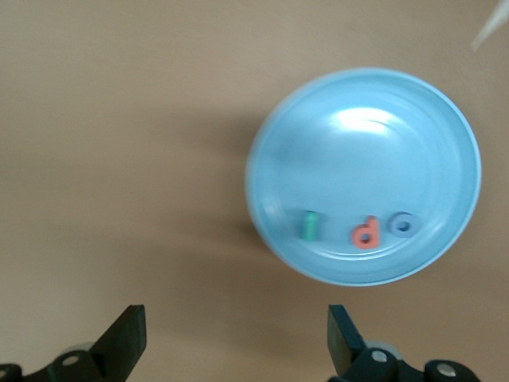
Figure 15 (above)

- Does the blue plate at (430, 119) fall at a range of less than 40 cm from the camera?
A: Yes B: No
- A
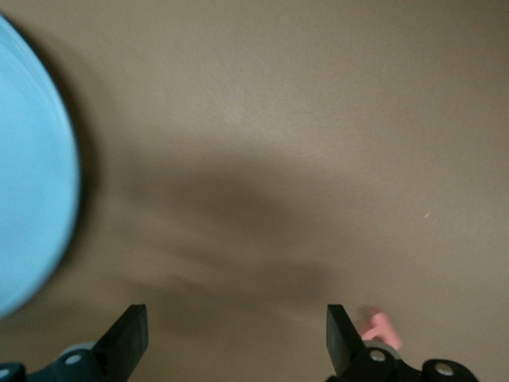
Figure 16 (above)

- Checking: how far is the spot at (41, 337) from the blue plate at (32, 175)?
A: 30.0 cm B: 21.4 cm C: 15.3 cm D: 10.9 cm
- D
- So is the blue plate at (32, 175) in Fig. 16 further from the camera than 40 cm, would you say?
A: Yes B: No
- B
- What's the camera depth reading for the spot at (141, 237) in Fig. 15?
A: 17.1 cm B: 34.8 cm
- B
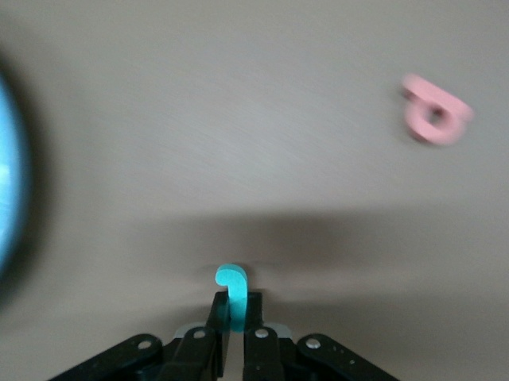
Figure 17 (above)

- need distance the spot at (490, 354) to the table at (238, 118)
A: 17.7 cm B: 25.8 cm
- A
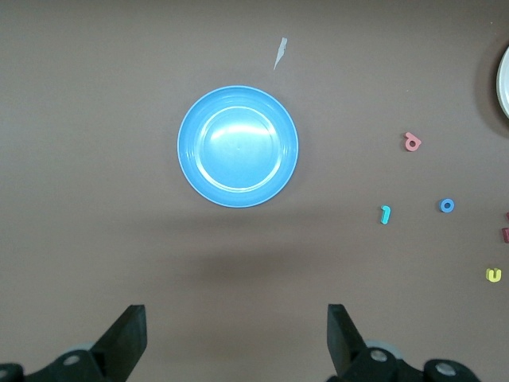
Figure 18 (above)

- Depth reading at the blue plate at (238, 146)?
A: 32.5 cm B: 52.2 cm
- B
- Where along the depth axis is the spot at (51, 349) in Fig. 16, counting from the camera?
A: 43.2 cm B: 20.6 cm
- B
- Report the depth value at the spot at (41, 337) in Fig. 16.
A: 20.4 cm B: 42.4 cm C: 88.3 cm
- A
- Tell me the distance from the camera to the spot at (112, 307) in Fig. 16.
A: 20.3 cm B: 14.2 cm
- A
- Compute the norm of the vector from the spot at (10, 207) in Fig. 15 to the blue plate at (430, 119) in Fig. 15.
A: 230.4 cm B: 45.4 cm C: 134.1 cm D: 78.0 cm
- B
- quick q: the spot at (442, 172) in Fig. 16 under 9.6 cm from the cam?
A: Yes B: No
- B
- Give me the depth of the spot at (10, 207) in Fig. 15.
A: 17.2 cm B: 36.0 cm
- B
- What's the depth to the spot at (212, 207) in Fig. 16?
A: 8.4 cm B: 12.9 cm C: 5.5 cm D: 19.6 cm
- D
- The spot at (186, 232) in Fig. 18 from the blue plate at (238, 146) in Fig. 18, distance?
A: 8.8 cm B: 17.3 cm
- B
